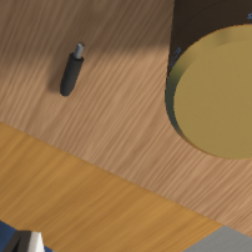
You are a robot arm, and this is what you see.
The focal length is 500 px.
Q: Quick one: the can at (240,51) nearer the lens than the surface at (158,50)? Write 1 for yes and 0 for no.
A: 1
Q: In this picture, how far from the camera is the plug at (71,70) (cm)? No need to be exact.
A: approximately 34 centimetres
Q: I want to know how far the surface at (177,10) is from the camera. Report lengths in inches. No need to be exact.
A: approximately 10 inches
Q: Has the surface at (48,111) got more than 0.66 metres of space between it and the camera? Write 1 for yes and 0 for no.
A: 0
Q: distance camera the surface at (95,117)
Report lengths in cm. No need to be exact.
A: approximately 37 centimetres
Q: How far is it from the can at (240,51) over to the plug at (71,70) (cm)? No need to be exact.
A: approximately 17 centimetres
